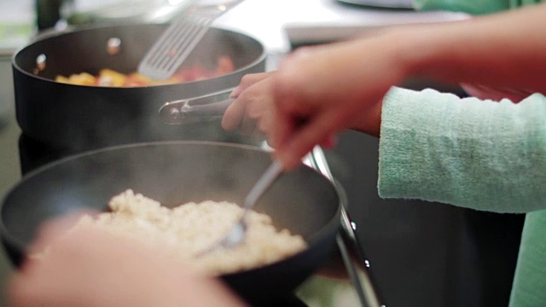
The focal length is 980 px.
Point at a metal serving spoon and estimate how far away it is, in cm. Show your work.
Pixel: (249, 205)
Endpoints: (200, 256), (280, 161)
Span in pixels = sqrt((280 - 200)**2 + (256 - 161)**2) = 124 px
Real span ~ 10.4 cm
Distance = focal length * real span / span in pixels = 980 * 10.4 / 124 = 82.2 cm
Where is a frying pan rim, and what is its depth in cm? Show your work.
Pixel: (126, 26)
Endpoints: (14, 54), (264, 56)
Span in pixels = sqrt((264 - 14)**2 + (56 - 54)**2) = 250 px
Real span ~ 28.0 cm
Distance = focal length * real span / span in pixels = 980 * 28.0 / 250 = 109.8 cm
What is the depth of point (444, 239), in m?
1.396
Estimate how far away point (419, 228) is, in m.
1.379
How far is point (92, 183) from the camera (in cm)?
87.6
